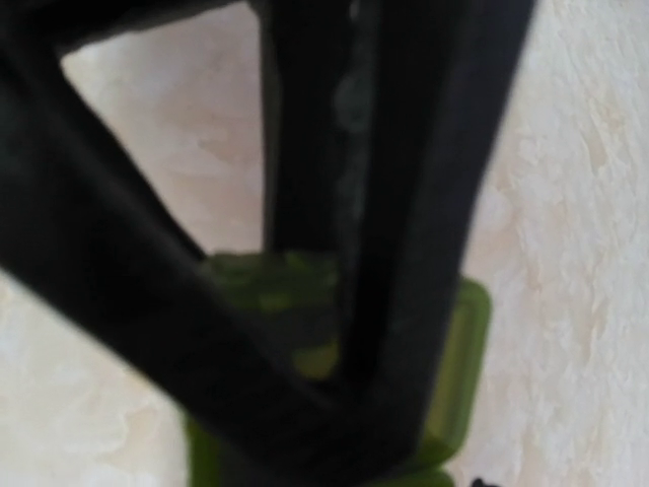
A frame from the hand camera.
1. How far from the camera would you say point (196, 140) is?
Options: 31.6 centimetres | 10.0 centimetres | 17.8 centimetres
17.8 centimetres
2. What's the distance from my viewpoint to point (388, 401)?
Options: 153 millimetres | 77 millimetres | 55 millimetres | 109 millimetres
55 millimetres
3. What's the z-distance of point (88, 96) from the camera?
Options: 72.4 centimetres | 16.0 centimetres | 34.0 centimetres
16.0 centimetres
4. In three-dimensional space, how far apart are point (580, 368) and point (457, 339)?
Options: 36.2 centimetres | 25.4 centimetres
25.4 centimetres
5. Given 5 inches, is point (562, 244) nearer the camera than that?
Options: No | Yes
No
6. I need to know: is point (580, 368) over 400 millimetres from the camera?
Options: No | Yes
No
